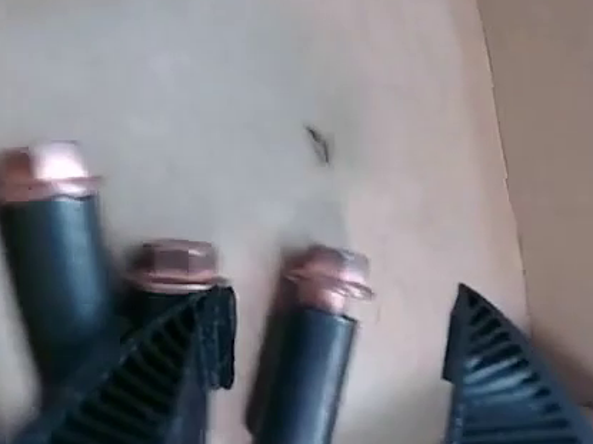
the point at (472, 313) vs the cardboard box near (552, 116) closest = point at (472, 313)
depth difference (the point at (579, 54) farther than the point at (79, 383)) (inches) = 3.4
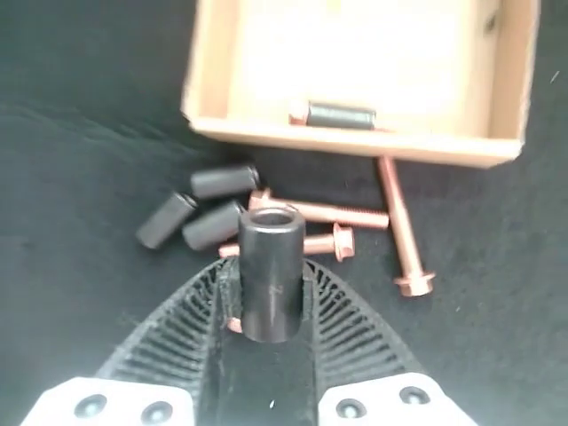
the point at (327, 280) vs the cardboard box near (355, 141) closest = point at (327, 280)
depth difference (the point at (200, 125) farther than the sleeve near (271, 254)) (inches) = 3.5
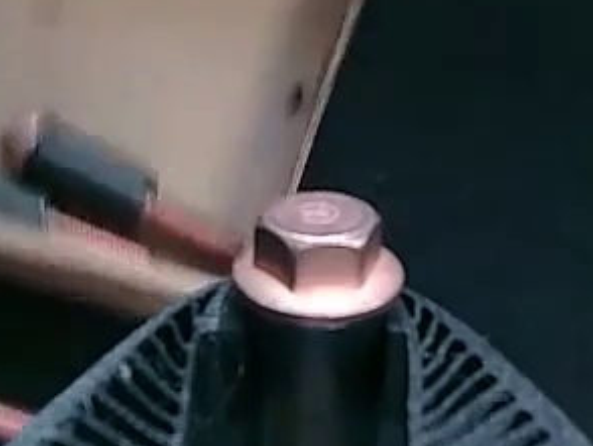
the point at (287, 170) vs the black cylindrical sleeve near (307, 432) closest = black cylindrical sleeve near (307, 432)
